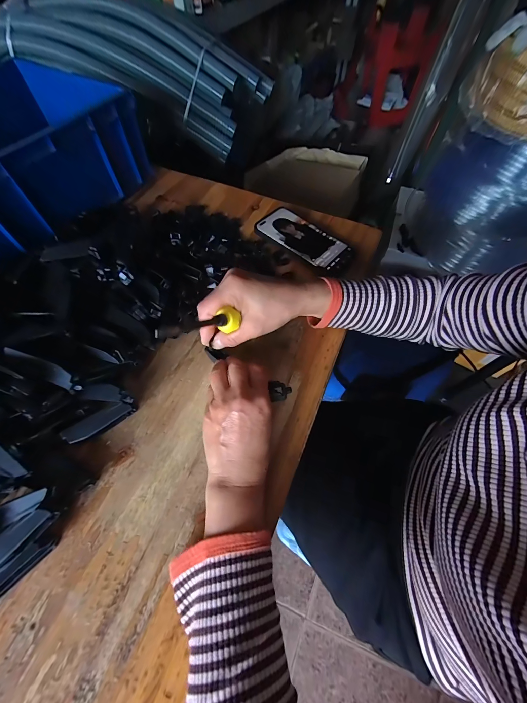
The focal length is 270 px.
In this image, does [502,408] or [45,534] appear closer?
[502,408]

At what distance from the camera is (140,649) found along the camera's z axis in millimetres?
205

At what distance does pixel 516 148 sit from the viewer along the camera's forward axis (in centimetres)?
57.7

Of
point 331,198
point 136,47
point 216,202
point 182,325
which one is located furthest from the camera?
point 331,198

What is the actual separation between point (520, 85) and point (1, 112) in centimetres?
104.5

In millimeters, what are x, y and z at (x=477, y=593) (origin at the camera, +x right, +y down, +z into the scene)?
(128, 144, 149)

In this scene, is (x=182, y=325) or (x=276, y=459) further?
(x=182, y=325)

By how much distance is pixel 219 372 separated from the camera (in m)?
0.267

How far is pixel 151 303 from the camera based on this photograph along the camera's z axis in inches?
13.30

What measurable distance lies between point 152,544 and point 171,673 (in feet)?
0.291

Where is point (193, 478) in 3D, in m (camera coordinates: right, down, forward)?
(-0.072, 0.131, 0.271)

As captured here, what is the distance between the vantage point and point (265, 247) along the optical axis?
0.446 meters

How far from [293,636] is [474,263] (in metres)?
1.145

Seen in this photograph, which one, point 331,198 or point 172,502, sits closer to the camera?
point 172,502

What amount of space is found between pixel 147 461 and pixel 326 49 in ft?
7.686

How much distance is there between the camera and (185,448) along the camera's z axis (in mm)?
287

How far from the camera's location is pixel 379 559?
0.296 m

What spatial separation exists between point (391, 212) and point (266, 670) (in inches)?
49.92

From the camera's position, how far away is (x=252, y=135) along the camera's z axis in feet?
3.547

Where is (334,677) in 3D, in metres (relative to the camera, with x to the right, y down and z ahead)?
(0.193, 0.883, 0.679)

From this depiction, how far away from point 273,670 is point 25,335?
35.6 centimetres

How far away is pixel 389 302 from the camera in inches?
12.40

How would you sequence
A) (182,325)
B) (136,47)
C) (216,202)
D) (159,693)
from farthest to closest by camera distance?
(136,47) > (216,202) > (182,325) > (159,693)
